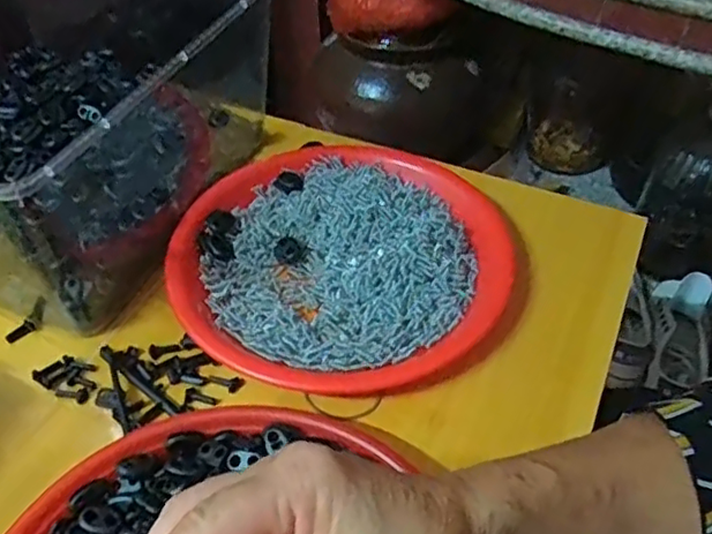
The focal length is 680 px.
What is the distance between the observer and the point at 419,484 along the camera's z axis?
0.815ft

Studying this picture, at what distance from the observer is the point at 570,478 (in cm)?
27.8

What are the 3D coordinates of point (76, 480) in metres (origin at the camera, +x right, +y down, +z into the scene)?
(-0.141, 0.107, 0.338)

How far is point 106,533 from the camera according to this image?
0.328 metres

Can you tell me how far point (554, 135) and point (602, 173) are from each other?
0.405 feet

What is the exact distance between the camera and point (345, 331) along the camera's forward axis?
428 mm

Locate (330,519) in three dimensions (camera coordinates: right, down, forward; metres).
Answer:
(-0.008, 0.083, 0.224)

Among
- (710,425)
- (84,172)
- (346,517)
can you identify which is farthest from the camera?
(84,172)

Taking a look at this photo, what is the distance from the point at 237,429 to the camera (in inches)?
14.34

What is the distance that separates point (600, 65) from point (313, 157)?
619 millimetres

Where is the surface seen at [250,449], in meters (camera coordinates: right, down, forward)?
(-0.054, 0.094, 0.349)

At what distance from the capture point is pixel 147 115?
1.684 ft

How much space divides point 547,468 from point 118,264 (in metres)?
0.299

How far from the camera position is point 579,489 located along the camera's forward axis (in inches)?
10.90

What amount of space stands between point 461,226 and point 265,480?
0.295 metres

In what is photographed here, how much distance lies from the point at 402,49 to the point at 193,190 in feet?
2.184

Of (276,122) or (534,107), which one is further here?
(534,107)

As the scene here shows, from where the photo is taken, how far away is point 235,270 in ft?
1.528

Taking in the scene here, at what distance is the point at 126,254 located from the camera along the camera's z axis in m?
0.448

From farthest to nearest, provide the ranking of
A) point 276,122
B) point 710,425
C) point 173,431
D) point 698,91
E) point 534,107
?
point 534,107, point 698,91, point 276,122, point 173,431, point 710,425

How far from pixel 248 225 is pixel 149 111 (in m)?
0.123

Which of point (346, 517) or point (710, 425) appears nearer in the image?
point (346, 517)

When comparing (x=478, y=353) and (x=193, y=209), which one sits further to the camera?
(x=193, y=209)
